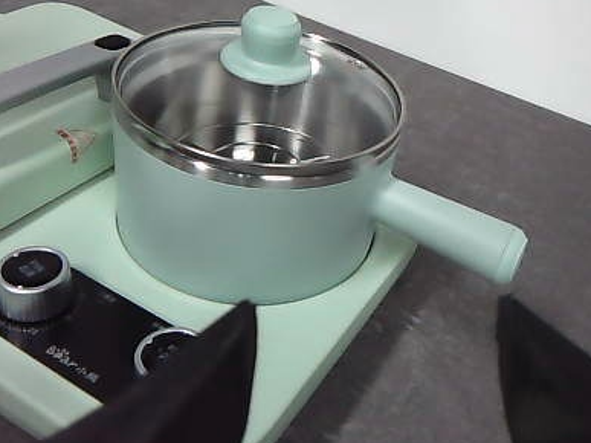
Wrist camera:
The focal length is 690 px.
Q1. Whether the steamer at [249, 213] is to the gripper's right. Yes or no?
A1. no

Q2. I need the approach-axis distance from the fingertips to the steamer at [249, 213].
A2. 19.2 cm

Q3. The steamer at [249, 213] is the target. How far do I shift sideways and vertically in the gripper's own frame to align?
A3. 6.1 cm to the left; 7.2 cm down

